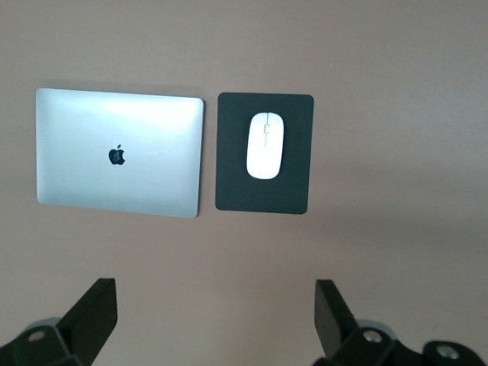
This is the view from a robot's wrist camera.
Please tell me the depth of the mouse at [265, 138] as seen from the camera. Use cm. approximately 57 cm
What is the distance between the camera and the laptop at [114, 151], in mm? approximately 603 mm
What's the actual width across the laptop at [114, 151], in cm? approximately 21 cm
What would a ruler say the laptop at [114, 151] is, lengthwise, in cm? approximately 30 cm
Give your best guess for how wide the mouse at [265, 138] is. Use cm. approximately 6 cm
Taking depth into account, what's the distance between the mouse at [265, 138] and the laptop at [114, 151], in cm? approximately 27 cm
